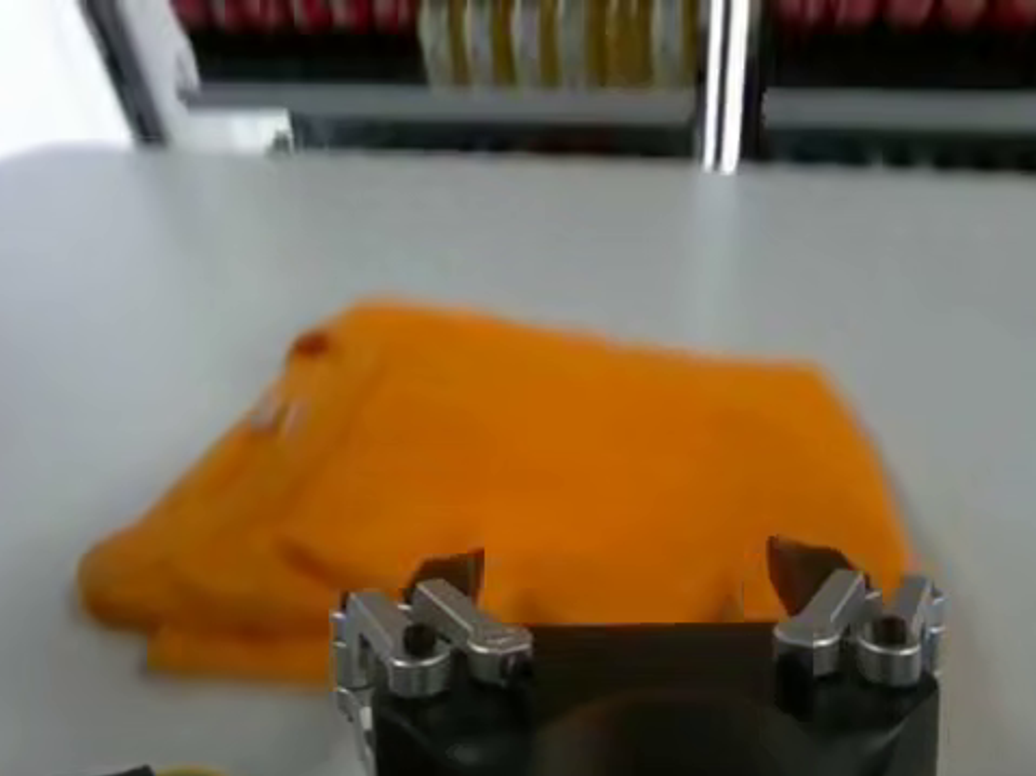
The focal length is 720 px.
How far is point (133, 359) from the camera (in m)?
0.409
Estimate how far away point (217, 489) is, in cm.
30.3
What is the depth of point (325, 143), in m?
1.388
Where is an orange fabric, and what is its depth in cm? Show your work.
Location: (455, 431)
Edge pixels: (138, 522), (853, 421)
Size in the image = √((853 − 138)² + (522 − 421)²) = 722 px
True size ≈ 31.3 cm
Distance from the camera = focal length × true size / size in the image = 720 × 31.3 / 722 = 31.2 cm
